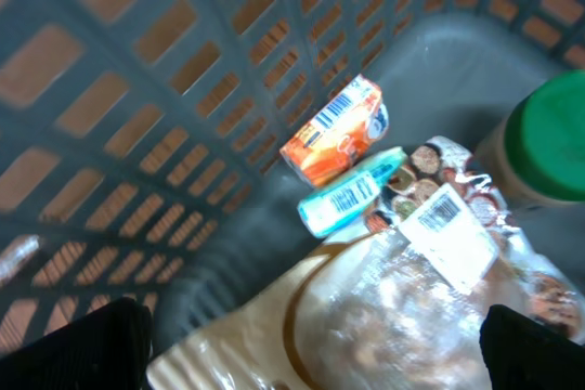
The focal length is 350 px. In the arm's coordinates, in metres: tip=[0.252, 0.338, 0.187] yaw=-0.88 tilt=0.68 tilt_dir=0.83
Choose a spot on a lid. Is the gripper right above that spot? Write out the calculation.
Lid: at (582, 128)
Spot straight below the gripper: (332, 296)
Error right in the image: about 0.130 m
Error up in the image: about 0.085 m
Image right, in the arm's axes = (cos(yaw), sin(yaw)) = (cos(-0.88), sin(-0.88)) = (0.637, -0.771)
Image up, in the arm's axes = (-sin(yaw), cos(yaw)) = (0.771, 0.637)
Move = error right * image right + error up * image up = 0.130 * (0.637, -0.771) + 0.085 * (0.771, 0.637) = (0.148, -0.046) m
Target = tip + move = (0.252, 0.338) + (0.148, -0.046) = (0.400, 0.292) m
Distance to move = sqrt(0.148^2 + (-0.046)^2) = 0.155 m
Lined up (within 0.02 m)? 0.155 >= 0.02, so no
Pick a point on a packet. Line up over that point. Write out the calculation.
Packet: at (330, 141)
Spot straight below the gripper: (332, 296)
Error right in the image: about -0.001 m
Error up in the image: about 0.095 m
Image right, in the arm's axes = (cos(yaw), sin(yaw)) = (cos(-0.88), sin(-0.88)) = (0.637, -0.771)
Image up, in the arm's axes = (-sin(yaw), cos(yaw)) = (0.771, 0.637)
Move = error right * image right + error up * image up = -0.001 * (0.637, -0.771) + 0.095 * (0.771, 0.637) = (0.073, 0.061) m
Target = tip + move = (0.252, 0.338) + (0.073, 0.061) = (0.325, 0.399) m
Distance to move = sqrt(0.073^2 + 0.061^2) = 0.095 m
Lined up before moving (within 0.02 m)? 0.095 >= 0.02, so no
